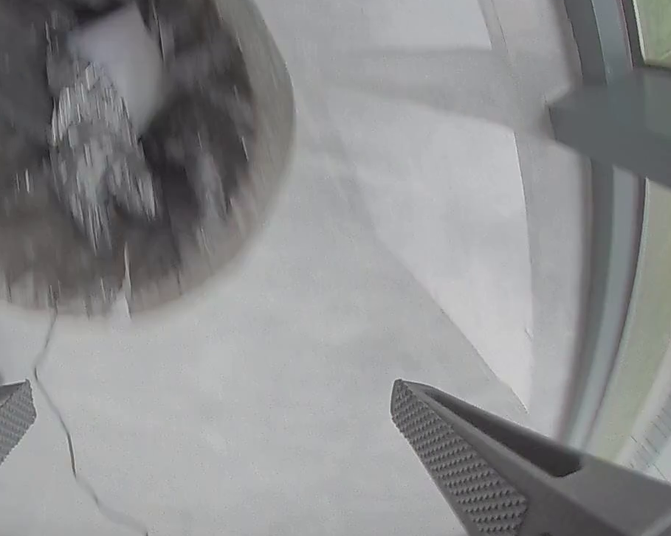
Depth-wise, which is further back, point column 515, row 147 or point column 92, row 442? point column 92, row 442
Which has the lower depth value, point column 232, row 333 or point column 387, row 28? point column 387, row 28
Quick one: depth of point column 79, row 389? 51.4 cm
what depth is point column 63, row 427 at 55.7 cm
